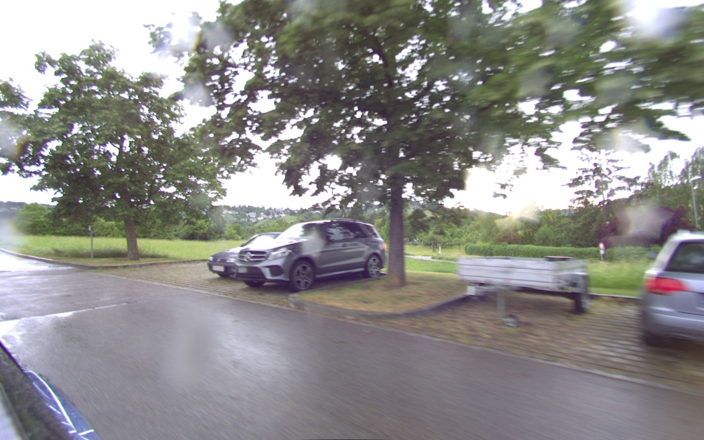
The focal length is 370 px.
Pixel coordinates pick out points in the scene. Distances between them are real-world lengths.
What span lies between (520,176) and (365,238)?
4.71 m

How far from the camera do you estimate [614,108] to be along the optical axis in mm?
3988

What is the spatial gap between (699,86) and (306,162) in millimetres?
7607

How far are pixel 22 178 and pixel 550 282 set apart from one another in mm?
20151

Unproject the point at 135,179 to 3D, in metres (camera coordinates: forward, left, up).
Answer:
(16.48, 9.50, 1.74)

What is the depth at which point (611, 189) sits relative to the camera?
128 ft

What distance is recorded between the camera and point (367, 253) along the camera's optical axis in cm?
1037

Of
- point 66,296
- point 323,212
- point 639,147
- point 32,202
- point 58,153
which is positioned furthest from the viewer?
point 32,202

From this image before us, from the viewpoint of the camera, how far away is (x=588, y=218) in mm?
39161

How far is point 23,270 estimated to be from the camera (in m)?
13.1

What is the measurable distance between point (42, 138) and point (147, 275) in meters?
7.27

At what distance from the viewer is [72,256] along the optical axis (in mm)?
18201

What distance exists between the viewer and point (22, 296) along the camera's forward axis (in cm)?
778

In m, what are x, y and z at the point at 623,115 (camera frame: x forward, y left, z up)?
(4.06, -3.07, 1.11)

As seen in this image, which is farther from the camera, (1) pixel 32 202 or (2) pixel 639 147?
(1) pixel 32 202

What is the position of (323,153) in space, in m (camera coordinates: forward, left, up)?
(9.70, 0.62, 1.68)

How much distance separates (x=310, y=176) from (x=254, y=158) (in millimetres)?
2721

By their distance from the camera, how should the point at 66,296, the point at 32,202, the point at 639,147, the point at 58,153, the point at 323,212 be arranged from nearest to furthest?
the point at 639,147 < the point at 66,296 < the point at 323,212 < the point at 58,153 < the point at 32,202

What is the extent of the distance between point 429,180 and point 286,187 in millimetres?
5890

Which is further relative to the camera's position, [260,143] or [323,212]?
[323,212]

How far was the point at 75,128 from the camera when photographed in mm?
15236

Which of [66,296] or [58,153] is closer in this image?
[66,296]

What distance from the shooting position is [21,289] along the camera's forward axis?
8.82 metres
